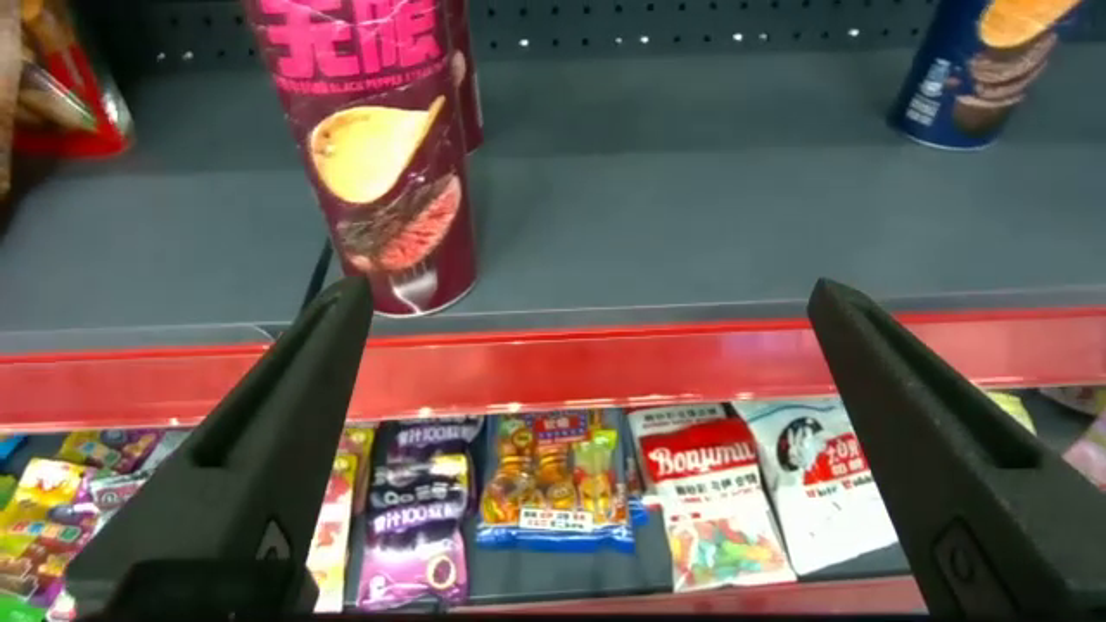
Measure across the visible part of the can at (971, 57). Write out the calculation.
Physical size: about 6.3 cm
Opposite edges: (927, 35), (1027, 86)
Size in the image = sqrt((1027 - 927)^2 + (86 - 35)^2) = 112 px
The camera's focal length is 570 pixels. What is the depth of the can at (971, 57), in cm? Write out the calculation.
Distance from the camera = focal length * physical size / size in the image = 570 * 6.3 / 112 = 32.1 cm
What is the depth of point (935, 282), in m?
0.273
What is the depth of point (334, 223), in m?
0.237
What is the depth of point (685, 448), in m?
0.620
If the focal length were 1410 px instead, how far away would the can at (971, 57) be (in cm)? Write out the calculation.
Distance from the camera = focal length * physical size / size in the image = 1410 * 6.3 / 112 = 79.3 cm
